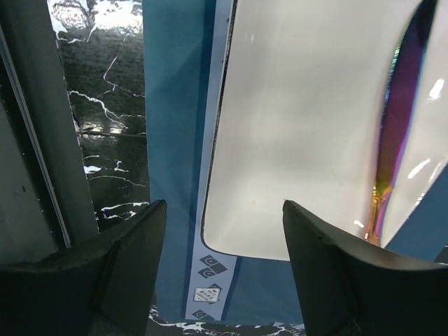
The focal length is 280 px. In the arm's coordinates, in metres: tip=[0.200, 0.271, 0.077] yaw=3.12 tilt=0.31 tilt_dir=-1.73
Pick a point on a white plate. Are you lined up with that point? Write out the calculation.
White plate: at (309, 68)
Going straight down, the gripper lands at: (221, 168)
Offset right in the picture ≈ 0.054 m
Offset up in the picture ≈ 0.061 m
Picture right, in the arm's axes = (cos(yaw), sin(yaw)) = (cos(3.12), sin(3.12)) = (-1.000, 0.022)
Picture up, in the arm's axes = (-sin(yaw), cos(yaw)) = (-0.022, -1.000)
Move = offset right × picture right + offset up × picture up = 0.054 × (-1.000, 0.022) + 0.061 × (-0.022, -1.000) = (-0.055, -0.060) m
New position = tip + move = (0.200, 0.271) + (-0.055, -0.060) = (0.145, 0.211) m
Distance to move = √((-0.055)² + (-0.060)²) = 0.081 m
Lined up (within 0.02 m)? 0.081 ≥ 0.02, so no
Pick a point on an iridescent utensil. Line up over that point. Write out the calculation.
Iridescent utensil: at (408, 59)
Going straight down, the gripper lands at: (221, 168)
Offset right in the picture ≈ 0.111 m
Offset up in the picture ≈ 0.065 m
Picture right, in the arm's axes = (cos(yaw), sin(yaw)) = (cos(3.12), sin(3.12)) = (-1.000, 0.022)
Picture up, in the arm's axes = (-sin(yaw), cos(yaw)) = (-0.022, -1.000)
Move = offset right × picture right + offset up × picture up = 0.111 × (-1.000, 0.022) + 0.065 × (-0.022, -1.000) = (-0.112, -0.063) m
New position = tip + move = (0.200, 0.271) + (-0.112, -0.063) = (0.088, 0.208) m
Distance to move = √((-0.112)² + (-0.063)²) = 0.129 m
Already lined up (within 0.02 m)? 0.129 ≥ 0.02, so no
